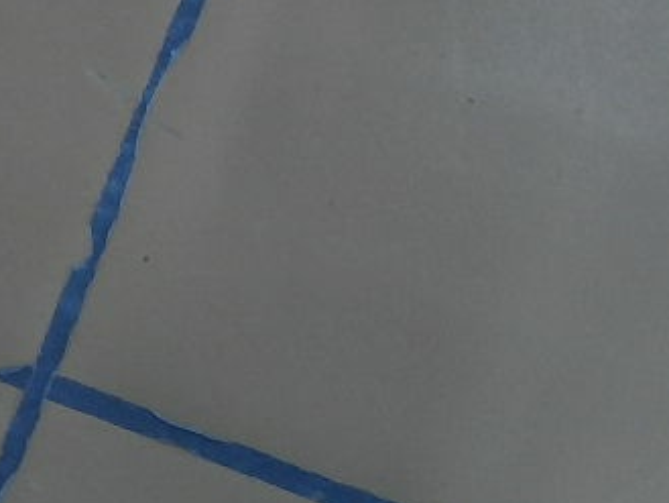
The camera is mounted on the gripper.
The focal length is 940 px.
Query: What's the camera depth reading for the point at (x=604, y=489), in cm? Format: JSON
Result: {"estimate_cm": 33.7}
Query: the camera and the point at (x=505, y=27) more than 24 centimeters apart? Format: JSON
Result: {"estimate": true}
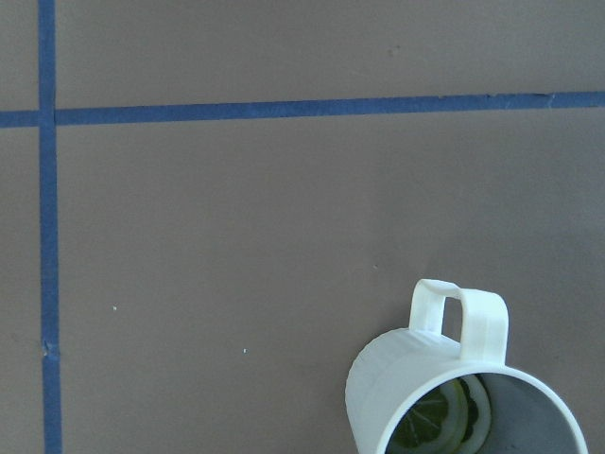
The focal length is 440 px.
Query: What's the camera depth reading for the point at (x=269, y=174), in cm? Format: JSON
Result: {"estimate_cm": 26.3}
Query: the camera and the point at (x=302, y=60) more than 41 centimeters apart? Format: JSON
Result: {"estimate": false}
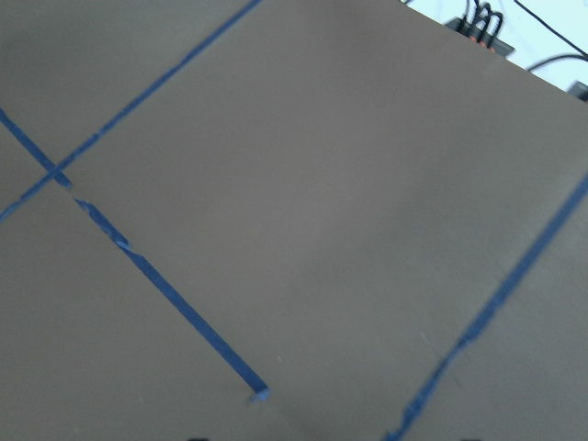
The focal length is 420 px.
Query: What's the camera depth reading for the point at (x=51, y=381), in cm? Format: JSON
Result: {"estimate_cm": 34.9}
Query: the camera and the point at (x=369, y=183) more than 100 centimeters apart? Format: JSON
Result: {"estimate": false}
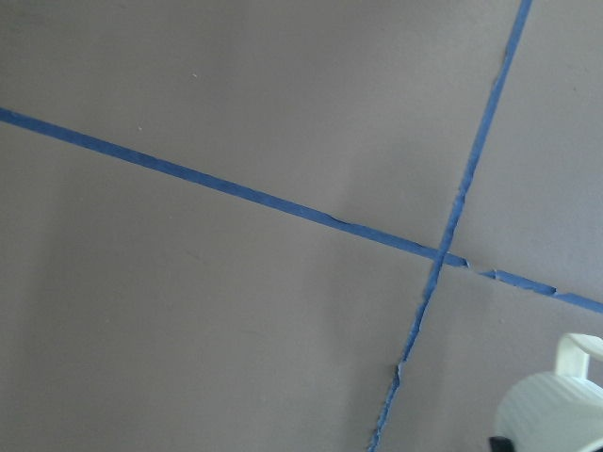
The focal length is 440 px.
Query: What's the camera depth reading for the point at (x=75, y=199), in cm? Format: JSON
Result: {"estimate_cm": 35.2}
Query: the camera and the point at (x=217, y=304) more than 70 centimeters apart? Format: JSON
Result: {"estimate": false}
